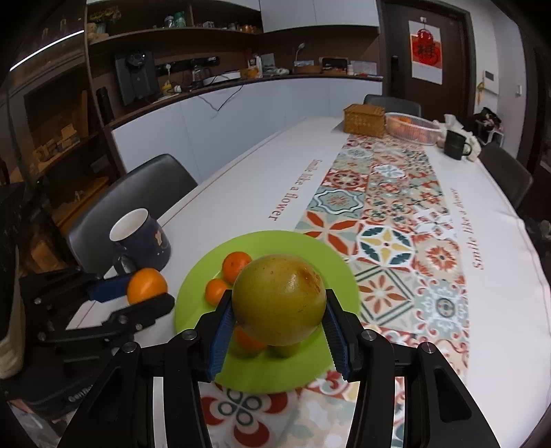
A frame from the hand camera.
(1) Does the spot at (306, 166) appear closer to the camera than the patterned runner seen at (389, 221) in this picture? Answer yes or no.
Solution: no
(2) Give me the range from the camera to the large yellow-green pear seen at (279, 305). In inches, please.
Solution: Maybe 3.4 inches.
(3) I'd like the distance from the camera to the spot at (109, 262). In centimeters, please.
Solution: Its depth is about 34.2 centimeters.
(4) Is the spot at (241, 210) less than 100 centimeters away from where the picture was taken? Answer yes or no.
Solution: yes
